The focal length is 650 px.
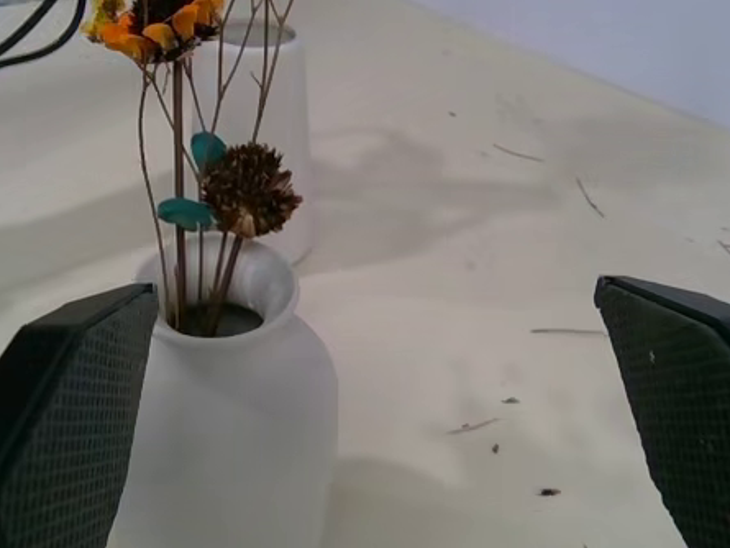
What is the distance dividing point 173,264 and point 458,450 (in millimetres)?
168

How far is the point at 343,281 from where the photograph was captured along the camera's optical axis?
1.250 feet

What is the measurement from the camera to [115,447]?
0.270 ft

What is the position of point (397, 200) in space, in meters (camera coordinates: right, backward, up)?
(0.023, -0.457, 0.052)

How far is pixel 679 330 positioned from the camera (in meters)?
0.082

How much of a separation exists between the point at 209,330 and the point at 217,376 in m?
0.022

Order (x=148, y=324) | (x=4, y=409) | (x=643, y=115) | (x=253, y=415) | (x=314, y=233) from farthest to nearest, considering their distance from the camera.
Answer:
(x=643, y=115) > (x=314, y=233) > (x=253, y=415) > (x=148, y=324) > (x=4, y=409)

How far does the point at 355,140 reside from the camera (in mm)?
525

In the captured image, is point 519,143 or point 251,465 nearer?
point 251,465

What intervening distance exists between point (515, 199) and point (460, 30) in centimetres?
38.2

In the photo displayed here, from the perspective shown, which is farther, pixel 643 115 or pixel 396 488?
pixel 643 115

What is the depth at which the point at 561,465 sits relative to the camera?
0.297 metres

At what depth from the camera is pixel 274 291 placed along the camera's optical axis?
18.8 centimetres

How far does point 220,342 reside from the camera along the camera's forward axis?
0.552ft

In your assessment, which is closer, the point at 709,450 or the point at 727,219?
the point at 709,450

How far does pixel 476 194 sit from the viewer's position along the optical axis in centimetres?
47.9

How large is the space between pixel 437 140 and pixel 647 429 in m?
0.469

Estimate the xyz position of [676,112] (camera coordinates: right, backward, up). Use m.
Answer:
(0.307, -0.646, 0.160)

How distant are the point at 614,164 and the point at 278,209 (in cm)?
43.3

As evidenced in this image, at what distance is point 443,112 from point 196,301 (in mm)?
439

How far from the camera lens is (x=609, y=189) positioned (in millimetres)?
504

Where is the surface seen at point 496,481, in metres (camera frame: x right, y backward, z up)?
(0.056, -0.285, -0.089)

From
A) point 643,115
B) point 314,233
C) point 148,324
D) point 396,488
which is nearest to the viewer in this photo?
point 148,324
